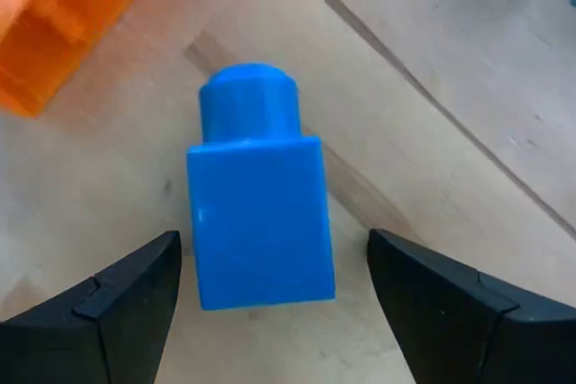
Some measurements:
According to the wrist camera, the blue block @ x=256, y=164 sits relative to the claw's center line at 0.033 m up.
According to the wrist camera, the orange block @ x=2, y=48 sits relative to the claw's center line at 0.059 m up.
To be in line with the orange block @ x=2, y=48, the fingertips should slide 0.071 m to the left.
